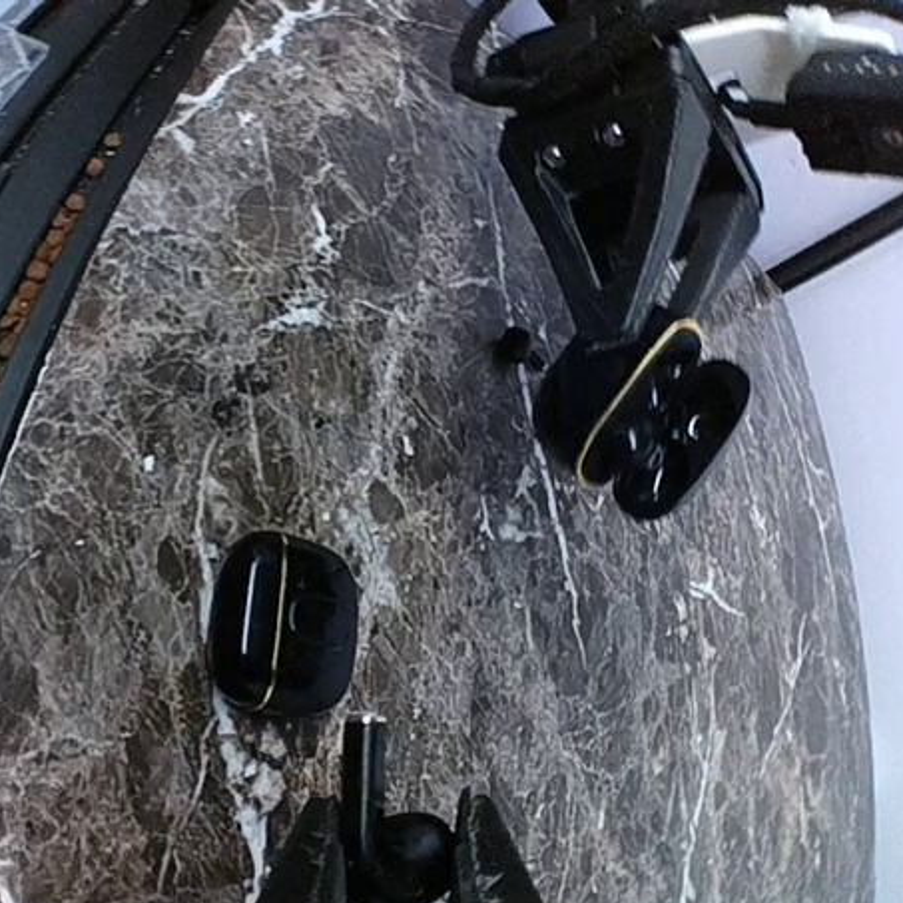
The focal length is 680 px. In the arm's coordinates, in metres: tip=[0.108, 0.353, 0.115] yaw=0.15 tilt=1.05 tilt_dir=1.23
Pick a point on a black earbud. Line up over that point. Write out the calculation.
Black earbud: at (397, 856)
Where the gripper would land: (396, 826)
Error right in the picture ≈ -0.009 m
Error up in the picture ≈ -0.003 m
Picture right, in the arm's axes = (cos(yaw), sin(yaw)) = (cos(0.15), sin(0.15)) = (0.989, 0.149)
Picture up, in the arm's axes = (-sin(yaw), cos(yaw)) = (-0.149, 0.989)
Move = error right × picture right + error up × picture up = -0.009 × (0.989, 0.149) + (-0.003) × (-0.149, 0.989) = (-0.008, -0.004) m
New position = tip + move = (0.108, 0.353) + (-0.008, -0.004) = (0.100, 0.349) m
Length of the move = √((-0.008)² + (-0.004)²) = 0.009 m
Lined up to begin with (within 0.02 m)? 0.009 < 0.02, so yes
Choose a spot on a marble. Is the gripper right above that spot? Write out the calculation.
Marble: at (317, 254)
Where the gripper would land: (396, 826)
Error right in the picture ≈ 0.041 m, after correcting for the viewing angle (in raw pixels, the point is left of the landing spot)
Error up in the picture ≈ 0.206 m
Picture right, in the arm's axes = (cos(yaw), sin(yaw)) = (cos(0.15), sin(0.15)) = (0.989, 0.149)
Picture up, in the arm's axes = (-sin(yaw), cos(yaw)) = (-0.149, 0.989)
Move = error right × picture right + error up × picture up = 0.041 × (0.989, 0.149) + 0.206 × (-0.149, 0.989) = (0.010, 0.210) m
New position = tip + move = (0.108, 0.353) + (0.010, 0.210) = (0.118, 0.563) m
Length of the move = √(0.010² + 0.210²) = 0.210 m
Lined up (within 0.02 m)? 0.210 ≥ 0.02, so no
